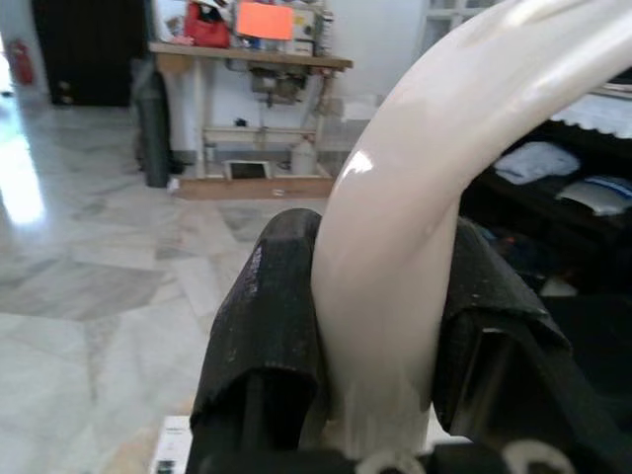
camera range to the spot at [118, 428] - 90.0 cm
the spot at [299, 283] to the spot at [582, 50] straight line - 5.8 cm
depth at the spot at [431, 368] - 6.5 cm
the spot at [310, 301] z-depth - 6.3 cm
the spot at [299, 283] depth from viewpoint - 6.4 cm
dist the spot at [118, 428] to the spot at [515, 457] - 103.8 cm
